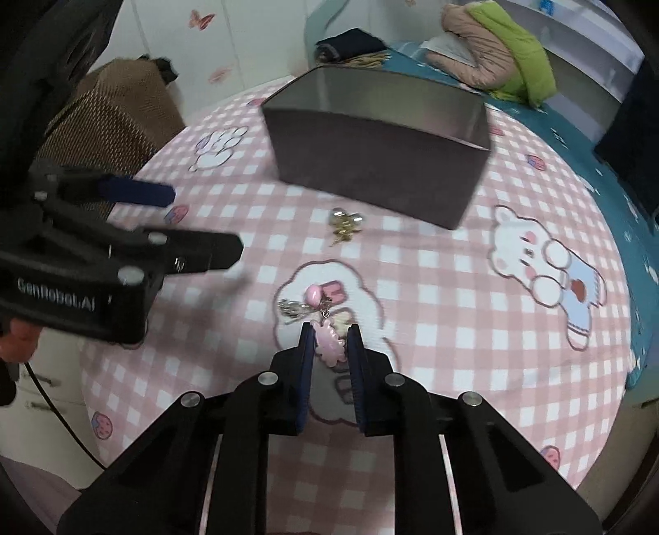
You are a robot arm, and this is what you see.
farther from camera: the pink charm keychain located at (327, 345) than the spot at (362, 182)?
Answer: No
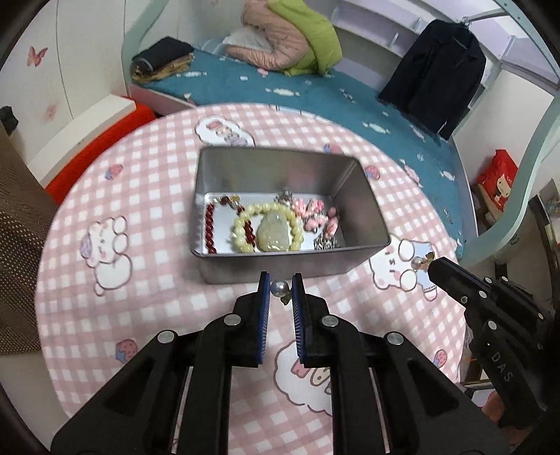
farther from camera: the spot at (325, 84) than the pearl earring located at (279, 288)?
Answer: Yes
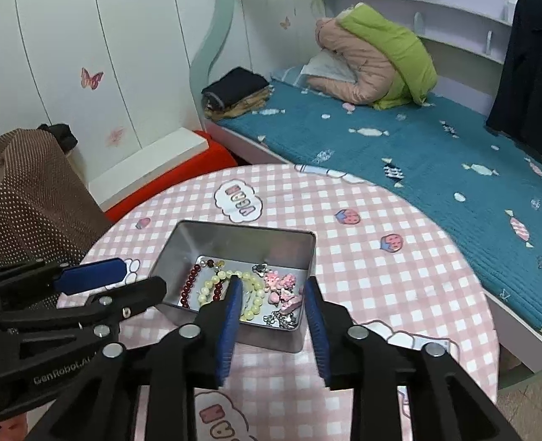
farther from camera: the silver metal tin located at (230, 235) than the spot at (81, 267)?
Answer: Yes
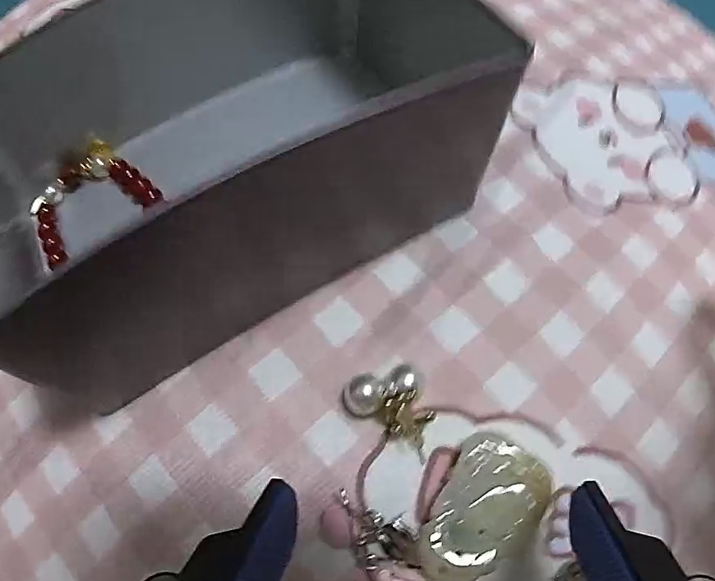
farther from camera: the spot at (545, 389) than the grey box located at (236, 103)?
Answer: No
